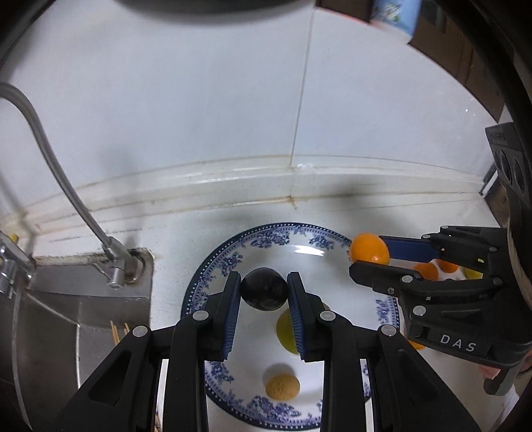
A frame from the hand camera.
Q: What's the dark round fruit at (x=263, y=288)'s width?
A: 2.7 cm
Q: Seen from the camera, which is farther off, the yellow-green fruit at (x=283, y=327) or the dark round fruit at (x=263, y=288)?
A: The yellow-green fruit
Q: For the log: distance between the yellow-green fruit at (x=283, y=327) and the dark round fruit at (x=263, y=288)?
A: 5.9 cm
